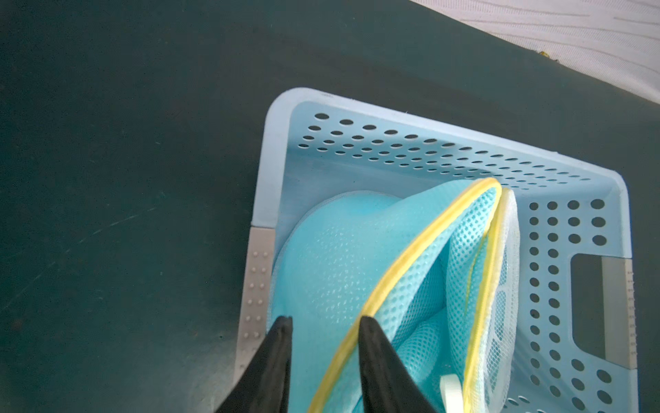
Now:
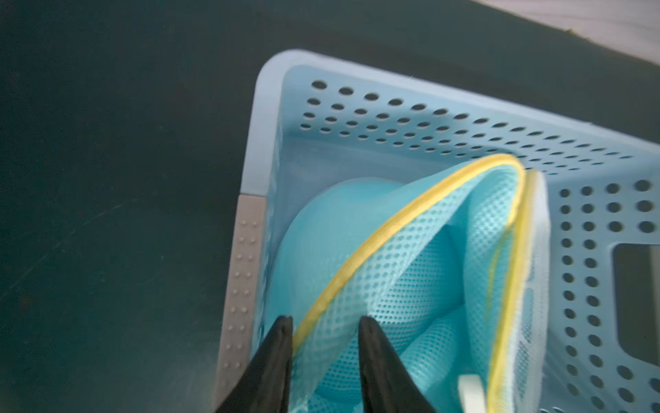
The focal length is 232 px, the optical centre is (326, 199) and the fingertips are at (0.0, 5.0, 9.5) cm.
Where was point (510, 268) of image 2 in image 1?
[483, 279]
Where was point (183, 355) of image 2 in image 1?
[183, 367]
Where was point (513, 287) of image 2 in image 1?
[485, 296]
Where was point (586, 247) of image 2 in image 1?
[550, 256]
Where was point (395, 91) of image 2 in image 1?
[391, 124]
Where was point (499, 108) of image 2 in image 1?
[483, 140]
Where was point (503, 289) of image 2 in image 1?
[477, 297]
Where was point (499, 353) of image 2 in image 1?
[473, 351]
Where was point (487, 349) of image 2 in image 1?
[464, 348]
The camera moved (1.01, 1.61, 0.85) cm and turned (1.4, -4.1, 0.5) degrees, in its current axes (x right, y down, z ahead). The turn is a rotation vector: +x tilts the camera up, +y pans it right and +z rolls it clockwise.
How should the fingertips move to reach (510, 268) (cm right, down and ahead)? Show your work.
Same point in image 1: (483, 279)
Lens distortion: small, but non-square pixels can throw off triangulation
Depth by eye: about 11.8 cm
Right of the camera: about 9.4 cm
Down from the camera: about 3.3 cm
From the fingertips = (right, down, depth) - fingertips = (9.4, 3.3, 11.8) - (0.0, 5.0, 9.5) = (9.4, -1.7, 2.3) cm
Would closing now pinch that exact spot? no
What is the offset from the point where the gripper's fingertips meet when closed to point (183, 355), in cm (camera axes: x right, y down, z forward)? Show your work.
Same point in image 1: (183, 367)
Lens distortion: small
With the camera's turn undone = (183, 367) rotated by (-1.4, 4.1, -0.5) degrees = (204, 370)
Parallax in x = 204 - 183 = 21 px
Pixels from centre = 204 - 326 = -122 px
Depth = (focal length * move right - pixels from centre * move ahead) / parallax = (232 * 1.01 - (-122) * 0.85) / 21 = (234.32 - (-103.7)) / 21 = 338.02 / 21 = 16.1 cm
Right of the camera: about -9.9 cm
Down from the camera: about 10.1 cm
From the fingertips = (right, down, depth) - fingertips = (-9.9, 10.1, 16.1) - (0.0, 5.0, 9.5) = (-9.9, 5.1, 6.6) cm
Would closing now pinch that exact spot? no
